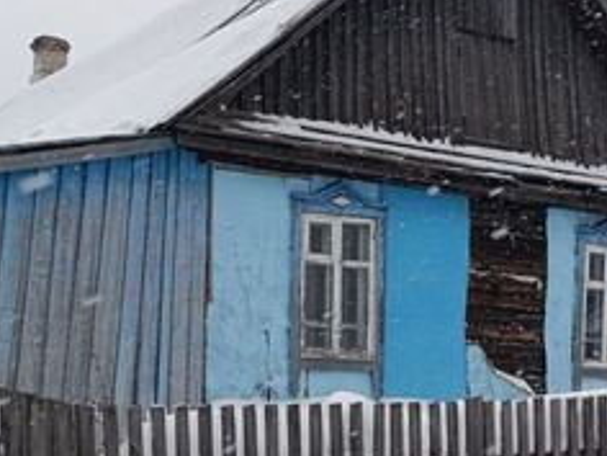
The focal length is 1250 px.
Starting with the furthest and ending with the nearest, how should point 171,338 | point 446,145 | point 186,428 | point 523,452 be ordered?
point 446,145 > point 171,338 > point 523,452 > point 186,428

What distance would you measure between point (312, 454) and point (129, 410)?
1259mm

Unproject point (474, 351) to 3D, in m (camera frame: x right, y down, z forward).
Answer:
(1.73, 1.25, 13.25)

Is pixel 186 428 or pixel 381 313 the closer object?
pixel 186 428

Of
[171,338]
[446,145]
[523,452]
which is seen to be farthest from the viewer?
[446,145]

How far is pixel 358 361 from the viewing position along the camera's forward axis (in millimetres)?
12074

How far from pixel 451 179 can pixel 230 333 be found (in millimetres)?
3204

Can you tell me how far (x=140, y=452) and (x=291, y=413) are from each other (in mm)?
1066

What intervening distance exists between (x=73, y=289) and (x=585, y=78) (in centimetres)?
706

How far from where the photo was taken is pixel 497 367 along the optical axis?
1354 cm

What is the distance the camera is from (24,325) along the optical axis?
1213 cm

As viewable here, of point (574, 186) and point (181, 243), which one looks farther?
point (574, 186)

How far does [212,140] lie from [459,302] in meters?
3.56

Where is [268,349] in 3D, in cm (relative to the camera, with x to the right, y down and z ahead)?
(-32, 107, 1129)

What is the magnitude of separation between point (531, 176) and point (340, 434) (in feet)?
21.7

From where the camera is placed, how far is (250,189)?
444 inches

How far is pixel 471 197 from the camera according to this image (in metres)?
13.3

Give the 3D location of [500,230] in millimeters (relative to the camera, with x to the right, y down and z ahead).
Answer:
(2073, 16, 13688)

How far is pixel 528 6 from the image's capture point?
14.8m

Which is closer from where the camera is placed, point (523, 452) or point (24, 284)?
point (523, 452)

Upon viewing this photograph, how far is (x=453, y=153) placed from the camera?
13.3 m

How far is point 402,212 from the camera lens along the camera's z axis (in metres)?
12.6

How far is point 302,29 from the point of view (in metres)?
12.0
